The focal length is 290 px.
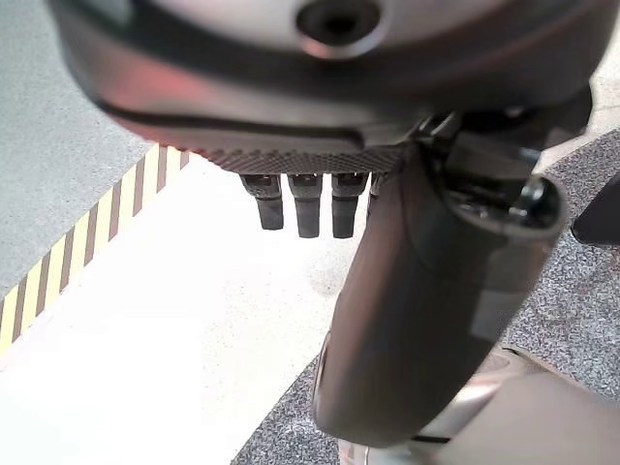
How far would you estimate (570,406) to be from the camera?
0.095m

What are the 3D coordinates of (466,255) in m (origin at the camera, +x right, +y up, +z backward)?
(0.031, -0.003, -0.065)

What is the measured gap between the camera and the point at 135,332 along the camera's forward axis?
555mm

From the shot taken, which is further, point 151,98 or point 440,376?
point 440,376

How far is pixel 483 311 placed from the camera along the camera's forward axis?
73mm

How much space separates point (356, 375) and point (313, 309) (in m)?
0.434

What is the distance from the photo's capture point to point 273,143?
2.77 inches

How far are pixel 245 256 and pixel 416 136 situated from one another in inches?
20.17

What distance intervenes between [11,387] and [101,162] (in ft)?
1.564

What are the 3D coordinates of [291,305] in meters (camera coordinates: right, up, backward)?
(-0.059, -0.110, -0.524)

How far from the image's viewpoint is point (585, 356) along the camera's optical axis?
0.429 m

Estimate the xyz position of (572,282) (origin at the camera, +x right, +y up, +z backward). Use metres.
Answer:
(0.372, -0.058, -0.445)

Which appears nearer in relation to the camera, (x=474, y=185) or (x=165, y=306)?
(x=474, y=185)

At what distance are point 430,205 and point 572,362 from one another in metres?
0.529

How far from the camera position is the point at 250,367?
1.702 feet

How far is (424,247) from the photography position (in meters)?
0.069

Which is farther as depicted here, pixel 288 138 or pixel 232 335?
pixel 232 335

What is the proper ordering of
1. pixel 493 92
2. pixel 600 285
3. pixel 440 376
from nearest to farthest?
1. pixel 493 92
2. pixel 440 376
3. pixel 600 285

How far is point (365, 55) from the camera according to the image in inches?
1.96

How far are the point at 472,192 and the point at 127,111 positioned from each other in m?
0.074

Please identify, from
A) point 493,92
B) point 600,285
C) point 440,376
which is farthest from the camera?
point 600,285

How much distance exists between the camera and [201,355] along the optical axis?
1.746ft

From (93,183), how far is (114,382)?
0.401 metres
